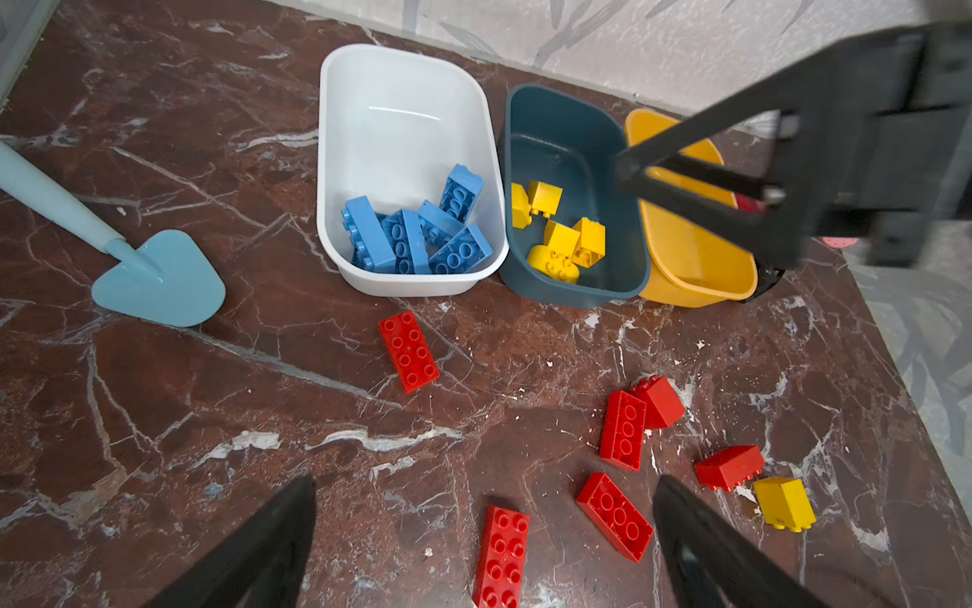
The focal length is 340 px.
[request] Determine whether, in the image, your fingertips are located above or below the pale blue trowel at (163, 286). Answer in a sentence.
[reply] The fingertips appear below the pale blue trowel at (163, 286) in the image.
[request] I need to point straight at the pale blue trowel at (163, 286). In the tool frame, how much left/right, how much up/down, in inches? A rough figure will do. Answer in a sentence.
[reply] To line the gripper up with the pale blue trowel at (163, 286) in its own frame, it should move 10 in to the left and 1 in down.
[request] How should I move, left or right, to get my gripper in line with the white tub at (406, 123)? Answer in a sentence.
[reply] Relative to the gripper, the white tub at (406, 123) is on the left.
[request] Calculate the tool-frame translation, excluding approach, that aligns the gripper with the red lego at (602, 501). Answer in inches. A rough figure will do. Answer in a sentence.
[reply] In the gripper frame, pointing the fingers straight at the red lego at (602, 501) calls for a shift of 4 in to the right and 8 in down.
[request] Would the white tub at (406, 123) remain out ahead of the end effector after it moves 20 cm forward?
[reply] yes
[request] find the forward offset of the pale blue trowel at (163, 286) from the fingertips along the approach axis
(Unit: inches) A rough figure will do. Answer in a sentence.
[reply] The pale blue trowel at (163, 286) lies ahead of the gripper tips, along the gripper axis, by 7 in.
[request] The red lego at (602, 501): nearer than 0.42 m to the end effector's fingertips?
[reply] yes
